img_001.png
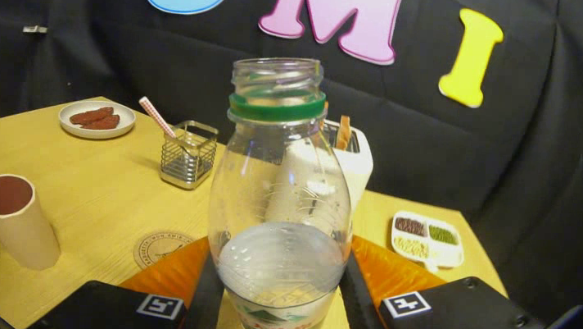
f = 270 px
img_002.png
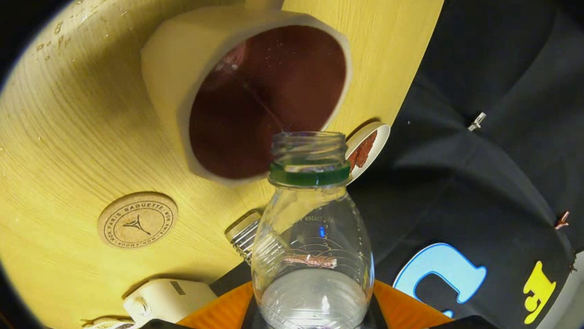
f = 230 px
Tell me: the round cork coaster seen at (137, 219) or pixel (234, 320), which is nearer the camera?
pixel (234, 320)
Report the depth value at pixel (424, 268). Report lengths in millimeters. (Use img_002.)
487 millimetres
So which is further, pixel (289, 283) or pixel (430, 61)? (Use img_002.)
pixel (430, 61)
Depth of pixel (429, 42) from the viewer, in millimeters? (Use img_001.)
525 millimetres
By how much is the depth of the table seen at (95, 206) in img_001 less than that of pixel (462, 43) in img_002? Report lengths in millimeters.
203 millimetres
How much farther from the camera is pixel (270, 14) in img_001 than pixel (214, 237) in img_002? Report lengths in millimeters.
164 millimetres
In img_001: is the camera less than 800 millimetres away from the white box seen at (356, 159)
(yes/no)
yes
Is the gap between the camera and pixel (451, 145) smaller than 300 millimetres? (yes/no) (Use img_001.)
no
